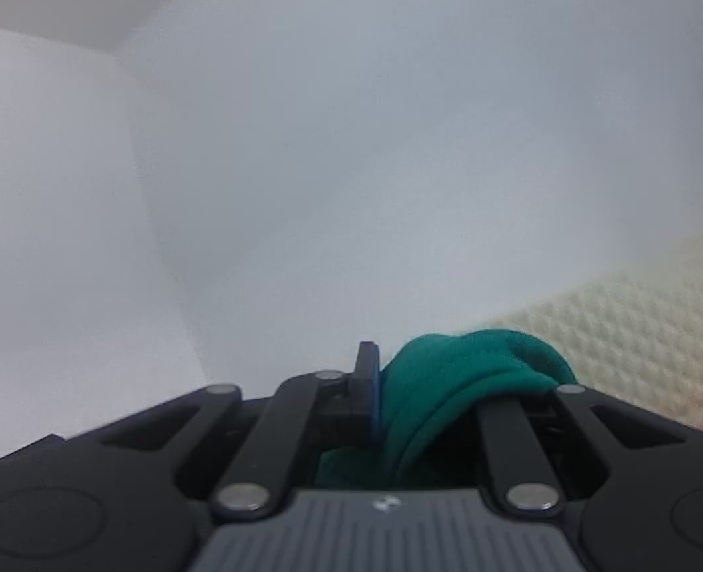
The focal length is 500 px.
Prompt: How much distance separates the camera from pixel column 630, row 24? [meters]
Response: 0.991

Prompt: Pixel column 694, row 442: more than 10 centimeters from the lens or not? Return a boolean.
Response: False

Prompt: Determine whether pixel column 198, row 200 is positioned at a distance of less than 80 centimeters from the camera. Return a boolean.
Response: False

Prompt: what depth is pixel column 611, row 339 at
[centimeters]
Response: 102.7

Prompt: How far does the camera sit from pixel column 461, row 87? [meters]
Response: 1.226

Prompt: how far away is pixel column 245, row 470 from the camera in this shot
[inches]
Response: 2.6

